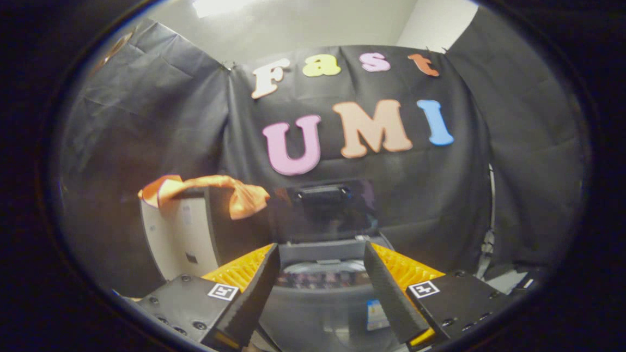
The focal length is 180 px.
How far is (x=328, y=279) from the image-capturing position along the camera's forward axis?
11.75 inches

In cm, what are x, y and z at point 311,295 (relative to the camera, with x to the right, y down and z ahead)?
(-0.7, 25.0, 25.8)

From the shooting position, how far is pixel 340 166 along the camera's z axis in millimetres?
784

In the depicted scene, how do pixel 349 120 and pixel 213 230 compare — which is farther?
pixel 349 120

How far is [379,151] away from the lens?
751 millimetres

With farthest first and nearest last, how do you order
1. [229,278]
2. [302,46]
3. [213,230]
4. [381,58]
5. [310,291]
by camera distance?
[302,46], [381,58], [213,230], [310,291], [229,278]

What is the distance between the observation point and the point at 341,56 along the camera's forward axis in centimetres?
84.8

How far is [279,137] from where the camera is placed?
0.870 metres

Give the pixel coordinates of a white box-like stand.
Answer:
(177, 233)

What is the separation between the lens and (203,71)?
31.19 inches

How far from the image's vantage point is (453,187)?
66.0 centimetres

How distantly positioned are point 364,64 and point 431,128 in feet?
1.848

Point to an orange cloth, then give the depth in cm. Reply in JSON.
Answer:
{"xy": [245, 200], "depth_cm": 37.2}

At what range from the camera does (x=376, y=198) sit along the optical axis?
2.430ft

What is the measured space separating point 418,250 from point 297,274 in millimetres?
652

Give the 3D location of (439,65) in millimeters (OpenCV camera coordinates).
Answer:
(803, -838, 708)

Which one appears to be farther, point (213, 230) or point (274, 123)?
point (274, 123)

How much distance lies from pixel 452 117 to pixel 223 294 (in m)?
1.083

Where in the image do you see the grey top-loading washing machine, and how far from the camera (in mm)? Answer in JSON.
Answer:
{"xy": [321, 304], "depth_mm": 250}

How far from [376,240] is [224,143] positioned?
2.971ft
